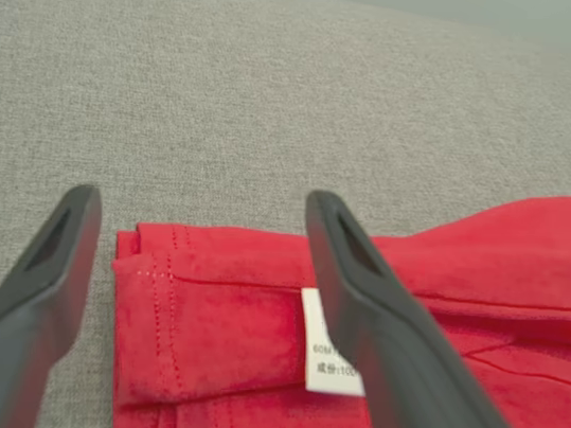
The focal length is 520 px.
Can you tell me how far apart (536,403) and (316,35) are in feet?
0.781

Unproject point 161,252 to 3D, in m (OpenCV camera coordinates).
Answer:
(-0.038, 0.012, 0.156)

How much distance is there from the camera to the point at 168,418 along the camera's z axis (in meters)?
0.147

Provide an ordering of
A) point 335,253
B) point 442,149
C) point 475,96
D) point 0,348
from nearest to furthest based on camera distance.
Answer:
point 0,348 < point 335,253 < point 442,149 < point 475,96

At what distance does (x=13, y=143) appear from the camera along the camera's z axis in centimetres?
19.1

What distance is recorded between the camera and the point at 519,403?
0.648ft

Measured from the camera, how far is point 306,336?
0.515ft

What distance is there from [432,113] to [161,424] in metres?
0.234

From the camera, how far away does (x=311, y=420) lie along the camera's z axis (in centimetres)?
16.3

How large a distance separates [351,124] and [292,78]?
42mm

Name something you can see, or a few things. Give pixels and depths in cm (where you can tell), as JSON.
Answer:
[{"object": "folded red garment", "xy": [568, 313], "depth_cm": 20.5}, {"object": "small white rectangular label", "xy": [324, 359]}]

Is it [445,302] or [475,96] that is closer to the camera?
[445,302]

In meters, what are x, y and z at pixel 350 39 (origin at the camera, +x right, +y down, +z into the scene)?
(0.042, -0.117, 0.350)

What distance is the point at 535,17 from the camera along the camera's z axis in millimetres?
868

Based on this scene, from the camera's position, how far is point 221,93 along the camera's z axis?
0.843 feet

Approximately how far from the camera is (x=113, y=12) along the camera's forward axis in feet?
0.906

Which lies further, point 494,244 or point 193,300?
point 494,244
